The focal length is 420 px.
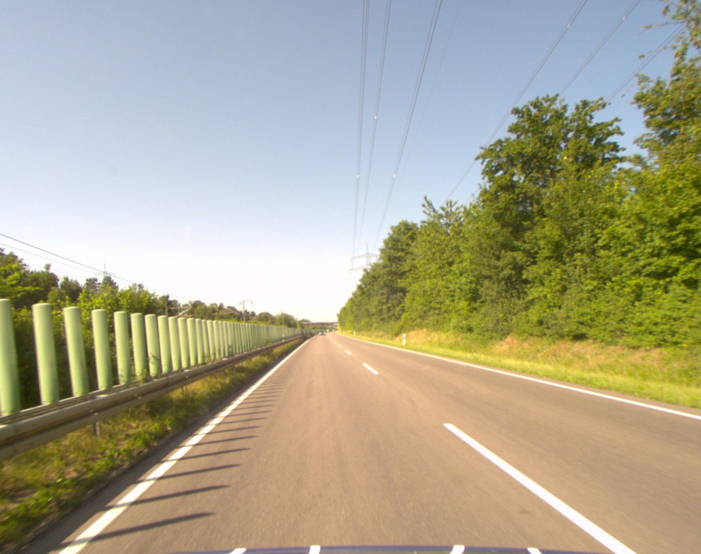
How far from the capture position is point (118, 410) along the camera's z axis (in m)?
5.61

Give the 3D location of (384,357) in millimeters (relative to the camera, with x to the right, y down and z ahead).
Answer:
(1784, 4422, 23030)

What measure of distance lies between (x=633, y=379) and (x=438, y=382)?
16.1ft

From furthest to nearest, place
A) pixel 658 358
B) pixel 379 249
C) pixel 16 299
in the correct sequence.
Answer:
pixel 379 249
pixel 658 358
pixel 16 299

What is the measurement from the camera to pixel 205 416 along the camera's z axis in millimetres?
8078

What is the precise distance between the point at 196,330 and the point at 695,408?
10798 millimetres

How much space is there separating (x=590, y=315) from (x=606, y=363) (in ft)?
8.22

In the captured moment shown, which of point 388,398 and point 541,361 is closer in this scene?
point 388,398

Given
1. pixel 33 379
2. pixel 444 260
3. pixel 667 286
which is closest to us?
pixel 33 379

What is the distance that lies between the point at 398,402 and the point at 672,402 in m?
5.15

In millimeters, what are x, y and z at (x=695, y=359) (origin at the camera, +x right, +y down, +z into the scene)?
(8658, 2153, 11347)

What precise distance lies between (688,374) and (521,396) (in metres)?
4.08

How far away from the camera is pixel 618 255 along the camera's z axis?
16.2 metres

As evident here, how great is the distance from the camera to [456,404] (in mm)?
8691

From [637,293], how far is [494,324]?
9.24m

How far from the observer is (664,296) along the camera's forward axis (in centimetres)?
1375

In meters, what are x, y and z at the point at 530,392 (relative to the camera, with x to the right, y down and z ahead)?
(4.29, 2.80, 10.33)

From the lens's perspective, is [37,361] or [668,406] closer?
[37,361]

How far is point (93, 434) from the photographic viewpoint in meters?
4.90

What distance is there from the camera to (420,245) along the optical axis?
44.5m

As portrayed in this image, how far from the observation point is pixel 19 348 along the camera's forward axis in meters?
7.31

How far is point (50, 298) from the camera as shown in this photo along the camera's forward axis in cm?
5735
